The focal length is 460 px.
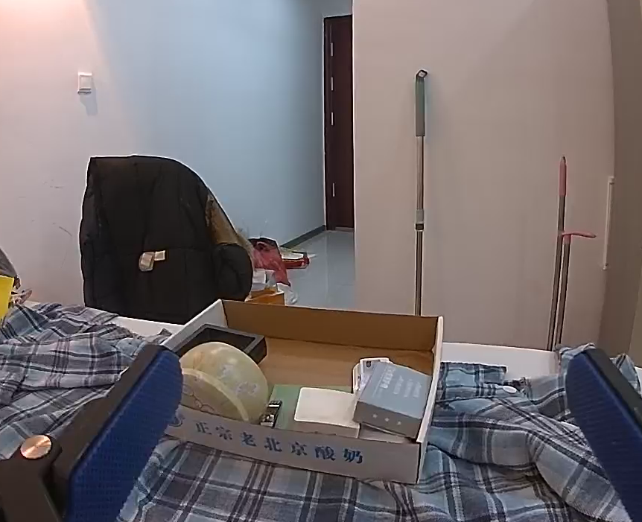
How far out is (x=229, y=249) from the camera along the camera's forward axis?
1.55 metres

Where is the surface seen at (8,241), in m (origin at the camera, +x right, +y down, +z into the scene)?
(-1.324, -0.046, 1.602)

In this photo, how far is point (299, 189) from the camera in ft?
13.58

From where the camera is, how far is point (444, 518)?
23.3 centimetres

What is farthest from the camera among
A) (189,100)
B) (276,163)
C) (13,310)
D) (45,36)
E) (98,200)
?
(276,163)

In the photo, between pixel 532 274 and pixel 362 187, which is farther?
pixel 362 187

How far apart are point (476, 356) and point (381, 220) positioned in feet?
4.16

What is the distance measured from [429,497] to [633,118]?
119.7cm

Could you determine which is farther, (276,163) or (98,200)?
(276,163)

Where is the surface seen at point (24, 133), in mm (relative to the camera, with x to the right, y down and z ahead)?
(-1286, -501, 1607)

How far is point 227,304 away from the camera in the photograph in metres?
0.50

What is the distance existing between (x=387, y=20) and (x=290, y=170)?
2.49m

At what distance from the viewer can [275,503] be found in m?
0.27

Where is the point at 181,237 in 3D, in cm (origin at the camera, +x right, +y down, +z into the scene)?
(-47.6, -7.2, 150.7)

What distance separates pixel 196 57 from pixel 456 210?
6.491 feet

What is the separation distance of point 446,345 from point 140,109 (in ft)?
7.46

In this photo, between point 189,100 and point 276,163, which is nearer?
point 189,100

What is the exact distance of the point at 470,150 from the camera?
150.6 centimetres

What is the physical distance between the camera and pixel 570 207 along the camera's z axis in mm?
1402

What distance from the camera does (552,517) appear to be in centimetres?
21.7

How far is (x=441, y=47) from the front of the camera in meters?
1.46

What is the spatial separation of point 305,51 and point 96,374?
163.03 inches

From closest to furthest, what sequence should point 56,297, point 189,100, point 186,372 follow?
point 186,372 < point 56,297 < point 189,100
